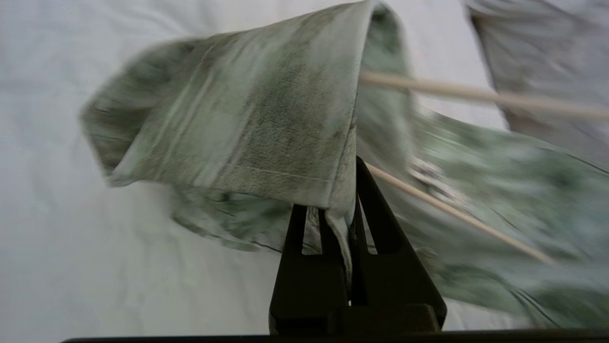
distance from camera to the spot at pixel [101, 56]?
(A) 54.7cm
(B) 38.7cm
(B)
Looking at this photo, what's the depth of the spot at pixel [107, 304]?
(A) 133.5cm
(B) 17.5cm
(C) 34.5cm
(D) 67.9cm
(C)
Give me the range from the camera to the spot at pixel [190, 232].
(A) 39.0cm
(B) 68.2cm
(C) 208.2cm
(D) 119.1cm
(A)
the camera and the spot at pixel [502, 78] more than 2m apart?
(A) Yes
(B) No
(B)
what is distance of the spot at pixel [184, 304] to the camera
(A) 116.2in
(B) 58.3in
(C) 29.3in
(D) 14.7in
(D)
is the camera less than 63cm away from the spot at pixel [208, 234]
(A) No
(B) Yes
(B)
